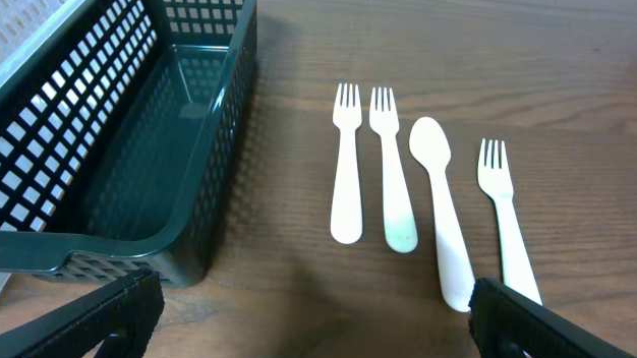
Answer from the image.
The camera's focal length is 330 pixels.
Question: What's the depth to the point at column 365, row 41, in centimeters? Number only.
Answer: 38.4

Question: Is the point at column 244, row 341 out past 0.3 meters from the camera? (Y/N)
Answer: N

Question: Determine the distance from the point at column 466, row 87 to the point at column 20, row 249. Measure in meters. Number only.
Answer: 0.363

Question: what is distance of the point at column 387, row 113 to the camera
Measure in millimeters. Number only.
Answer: 307

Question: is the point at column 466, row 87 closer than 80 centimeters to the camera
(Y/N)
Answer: Y

